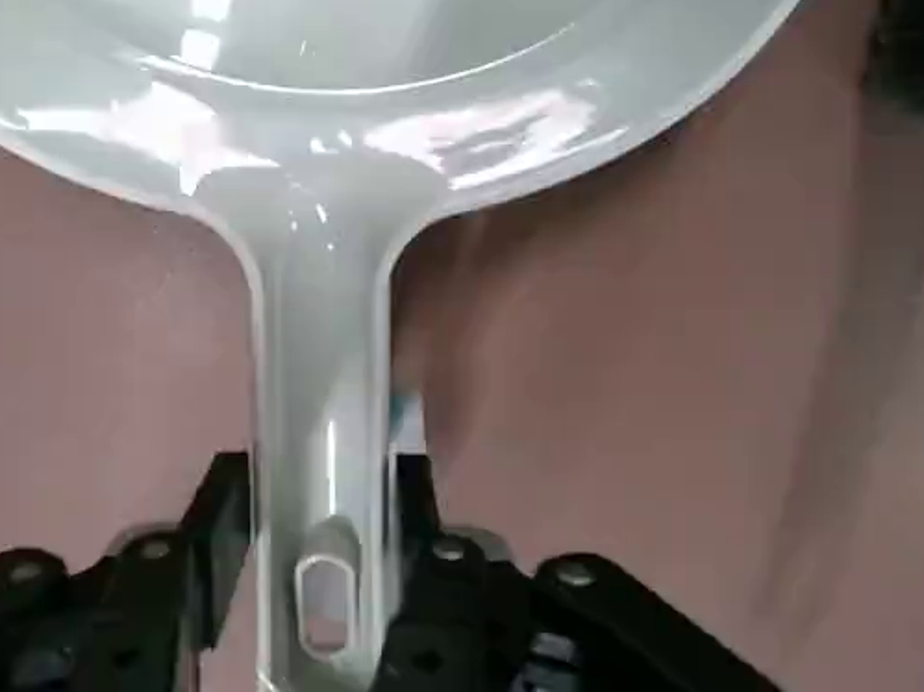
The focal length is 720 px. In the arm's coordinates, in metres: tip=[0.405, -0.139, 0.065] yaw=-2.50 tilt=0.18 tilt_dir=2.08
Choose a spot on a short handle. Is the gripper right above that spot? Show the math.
Short handle: pixel (323, 415)
Going straight down, the gripper lands at: (324, 491)
Gap right in the picture: about 0.001 m
Gap up in the picture: about 0.023 m
Picture right, in the arm's axes = (cos(yaw), sin(yaw)) = (cos(-2.50), sin(-2.50)) = (-0.801, -0.598)
Picture up, in the arm's axes = (-sin(yaw), cos(yaw)) = (0.598, -0.801)
Move = gap right * picture right + gap up * picture up = 0.001 * (-0.801, -0.598) + 0.023 * (0.598, -0.801) = (0.013, -0.019) m
New position = tip + move = (0.405, -0.139) + (0.013, -0.019) = (0.418, -0.158) m
Distance to move = sqrt(0.013^2 + (-0.019)^2) = 0.023 m
Lined up (within 0.02 m)? 0.023 >= 0.02, so no
